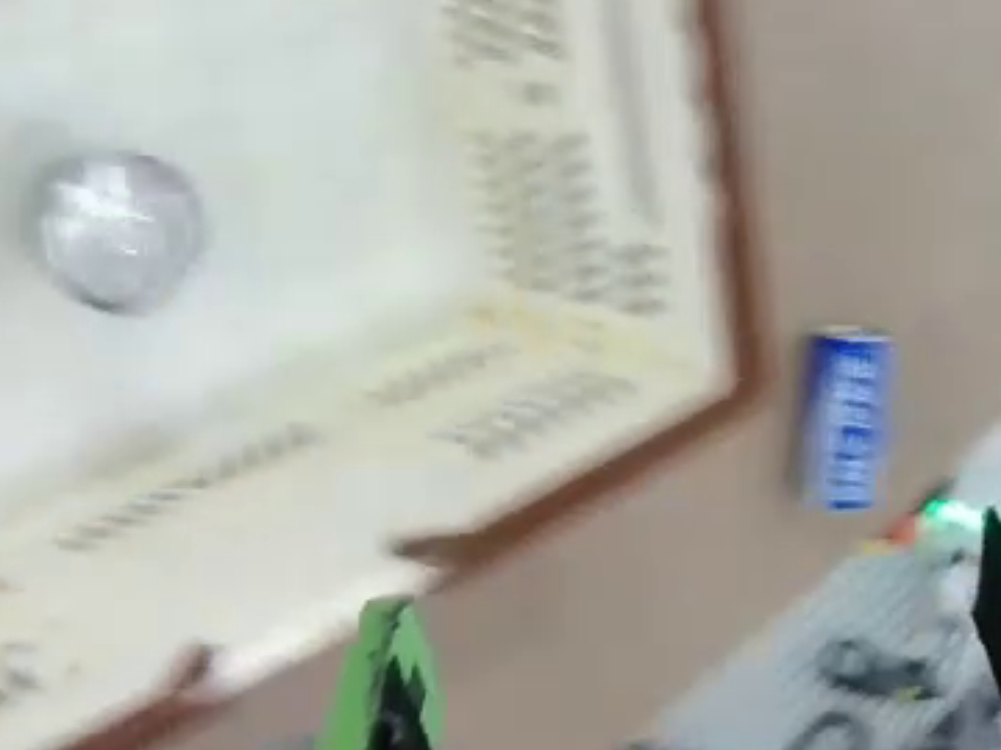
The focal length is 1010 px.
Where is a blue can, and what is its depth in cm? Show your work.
Pixel: (843, 443)
Edge pixels: (838, 510), (850, 330)
Size in pixels = √((850 − 838)² + (510 − 330)²) = 180 px
Physical size ≈ 13.4 cm
Distance = focal length × physical size / size in pixels = 1010 × 13.4 / 180 = 75.2 cm
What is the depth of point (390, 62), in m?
0.476
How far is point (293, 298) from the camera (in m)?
0.461
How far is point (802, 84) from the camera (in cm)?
67.3
